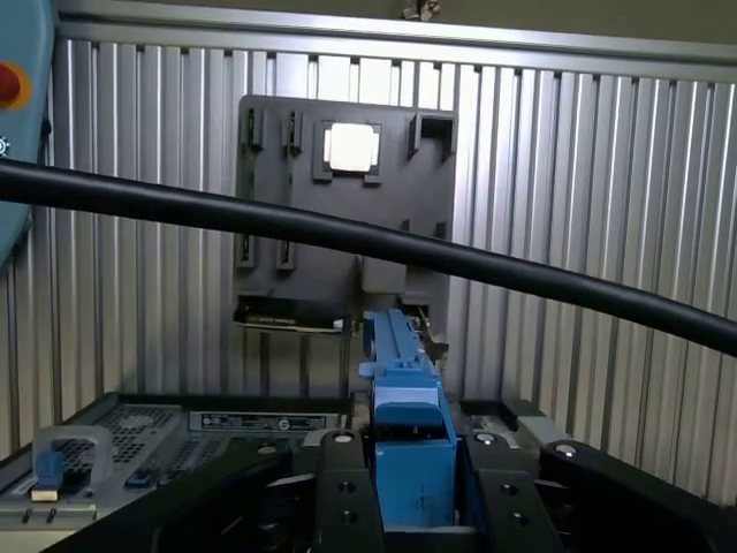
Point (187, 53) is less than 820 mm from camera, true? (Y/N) Y
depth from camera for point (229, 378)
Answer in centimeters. 44.8 cm
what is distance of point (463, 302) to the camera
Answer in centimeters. 45.6 cm
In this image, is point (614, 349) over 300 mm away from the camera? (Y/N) Y
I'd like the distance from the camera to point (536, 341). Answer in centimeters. 46.4 cm
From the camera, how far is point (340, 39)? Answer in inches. 16.8 in
